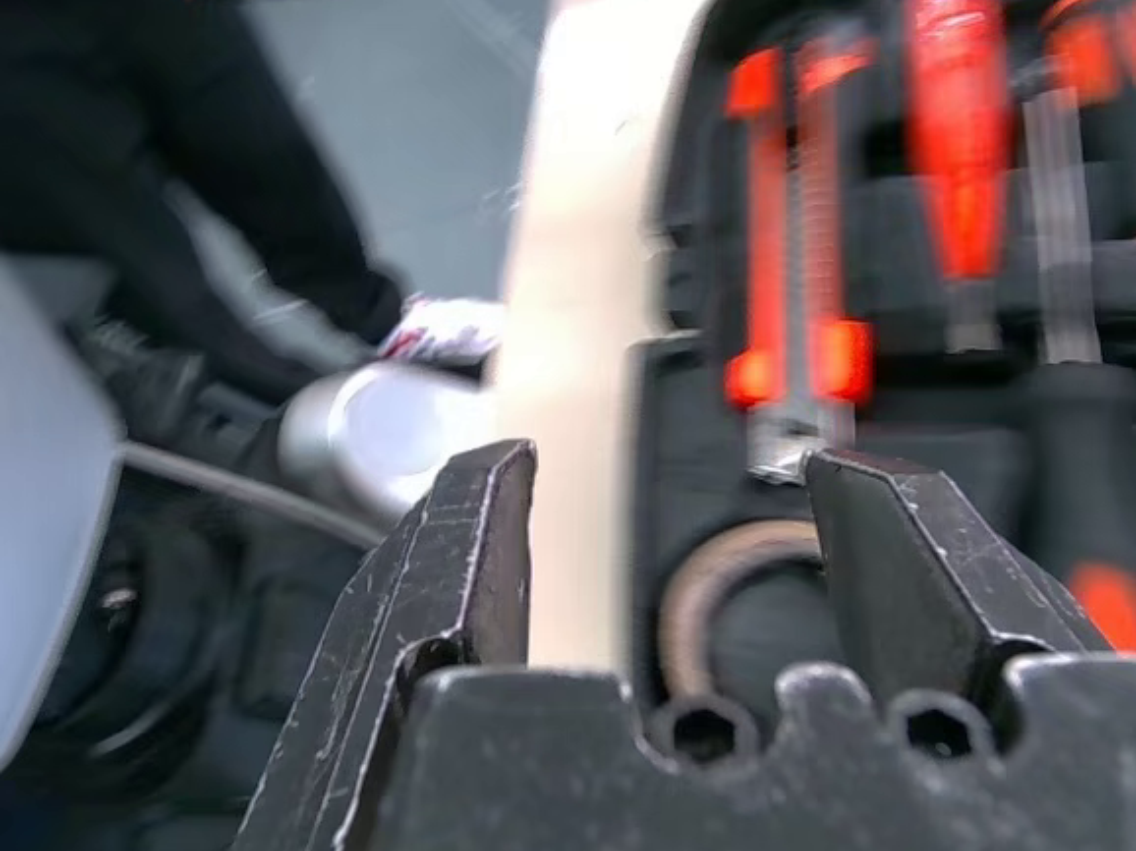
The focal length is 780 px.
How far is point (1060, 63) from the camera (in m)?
0.20
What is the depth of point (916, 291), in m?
0.18
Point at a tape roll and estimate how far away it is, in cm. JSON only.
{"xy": [739, 553], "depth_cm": 17.2}
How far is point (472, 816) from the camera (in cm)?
5.0
